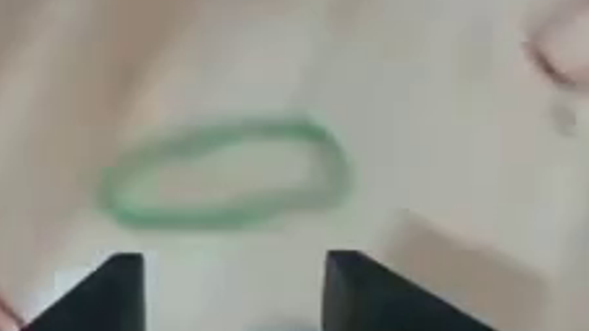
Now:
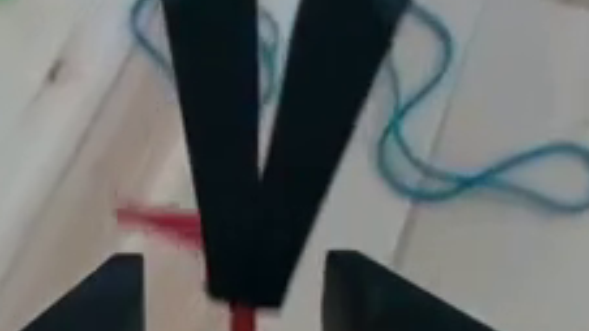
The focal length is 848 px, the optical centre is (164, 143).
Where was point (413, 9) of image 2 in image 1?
out of view
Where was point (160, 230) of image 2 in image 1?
out of view
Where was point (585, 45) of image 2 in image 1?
out of view
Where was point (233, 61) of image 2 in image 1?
moved
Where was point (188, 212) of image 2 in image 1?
out of view
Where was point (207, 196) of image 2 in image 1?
moved
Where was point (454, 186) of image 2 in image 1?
out of view
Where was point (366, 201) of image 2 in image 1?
out of view
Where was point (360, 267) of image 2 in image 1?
on the gripper
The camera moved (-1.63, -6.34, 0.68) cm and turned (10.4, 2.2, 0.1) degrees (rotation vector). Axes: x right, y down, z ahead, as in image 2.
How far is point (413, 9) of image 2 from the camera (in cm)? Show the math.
Same point in image 1: out of view, so can't triangulate
Depth: about 34.2 cm
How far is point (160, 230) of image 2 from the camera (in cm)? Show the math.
Same point in image 1: out of view, so can't triangulate
Depth: about 30.3 cm
